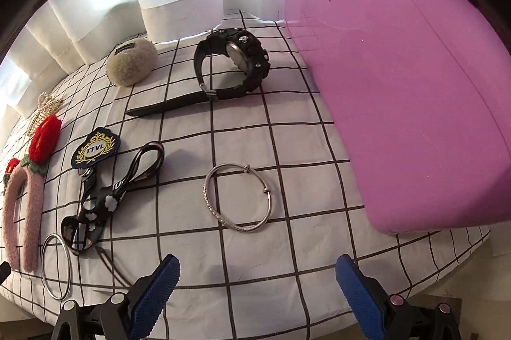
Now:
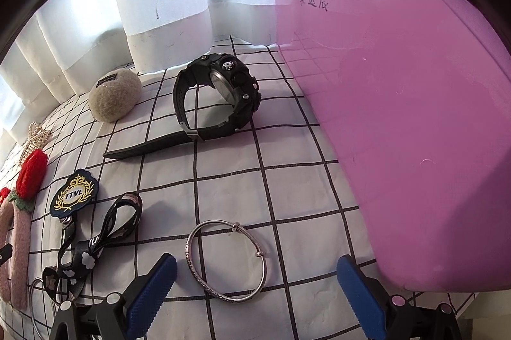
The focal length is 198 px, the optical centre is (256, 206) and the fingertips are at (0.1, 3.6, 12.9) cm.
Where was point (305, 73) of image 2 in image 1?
[309, 48]
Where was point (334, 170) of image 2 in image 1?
[330, 129]
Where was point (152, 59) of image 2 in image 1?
[166, 30]
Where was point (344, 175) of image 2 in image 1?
[338, 134]
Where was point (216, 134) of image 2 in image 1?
[231, 94]
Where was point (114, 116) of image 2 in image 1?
[132, 80]
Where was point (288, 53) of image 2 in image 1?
[294, 29]
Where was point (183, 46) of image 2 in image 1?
[196, 19]
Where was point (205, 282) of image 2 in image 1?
[219, 213]
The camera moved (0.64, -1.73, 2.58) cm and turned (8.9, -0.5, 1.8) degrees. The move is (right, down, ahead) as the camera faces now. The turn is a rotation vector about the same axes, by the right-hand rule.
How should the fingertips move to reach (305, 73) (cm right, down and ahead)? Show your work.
In image 1: (309, 48)
Lens distortion: too large to triangulate
Depth ≈ 13.9 cm
Right of the camera ≈ 4.2 cm
Down from the camera ≈ -11.6 cm
From the fingertips = (right, down, depth) - fingertips = (4.2, -11.6, 13.9) - (0.1, 3.6, 12.9) = (4.1, -15.2, 1.0) cm
Would closing now pinch that exact spot? no
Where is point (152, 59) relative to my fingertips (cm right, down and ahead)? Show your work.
In image 1: (166, 30)
Lens distortion: too large to triangulate
Depth ≈ 17.3 cm
Right of the camera ≈ -13.4 cm
Down from the camera ≈ -18.8 cm
From the fingertips = (right, down, depth) - fingertips = (-13.4, -18.8, 17.3) - (0.1, 3.6, 12.9) = (-13.5, -22.4, 4.4) cm
Would closing now pinch that exact spot? no
